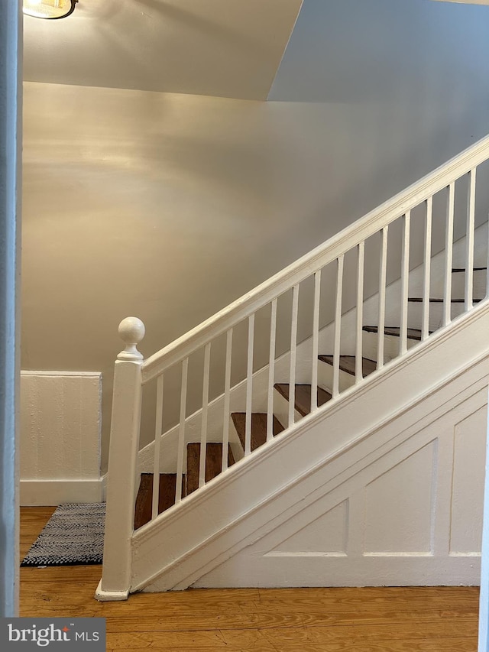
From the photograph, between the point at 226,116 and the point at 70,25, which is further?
the point at 226,116

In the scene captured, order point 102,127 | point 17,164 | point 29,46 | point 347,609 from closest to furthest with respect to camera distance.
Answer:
1. point 17,164
2. point 347,609
3. point 29,46
4. point 102,127

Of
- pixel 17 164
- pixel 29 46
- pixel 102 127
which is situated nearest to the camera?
pixel 17 164

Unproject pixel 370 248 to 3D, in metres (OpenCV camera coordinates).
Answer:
(0.80, -0.49, 2.95)

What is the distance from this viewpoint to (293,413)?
6.43ft

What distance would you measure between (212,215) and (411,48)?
1.67m

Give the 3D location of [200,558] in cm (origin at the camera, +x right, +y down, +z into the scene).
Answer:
(-18, 96, 191)

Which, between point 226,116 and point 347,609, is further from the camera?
point 226,116

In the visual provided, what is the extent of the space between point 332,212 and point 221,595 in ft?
7.17

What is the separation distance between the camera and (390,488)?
1956 mm

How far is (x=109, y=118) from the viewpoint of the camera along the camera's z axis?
277 centimetres

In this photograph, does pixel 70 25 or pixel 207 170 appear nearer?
pixel 70 25

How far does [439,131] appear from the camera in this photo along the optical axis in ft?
9.84

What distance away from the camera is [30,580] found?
195cm

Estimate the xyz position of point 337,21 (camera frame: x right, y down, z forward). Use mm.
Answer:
(577, -1890, 2879)

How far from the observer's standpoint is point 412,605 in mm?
1831

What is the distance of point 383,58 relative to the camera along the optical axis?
2934mm

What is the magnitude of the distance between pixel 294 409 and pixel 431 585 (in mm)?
936

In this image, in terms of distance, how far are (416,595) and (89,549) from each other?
4.86 ft

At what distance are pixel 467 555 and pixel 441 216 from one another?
201 cm

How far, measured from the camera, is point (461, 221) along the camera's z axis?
3.05 metres

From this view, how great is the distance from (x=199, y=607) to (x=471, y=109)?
324 cm

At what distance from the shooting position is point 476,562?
1986 millimetres
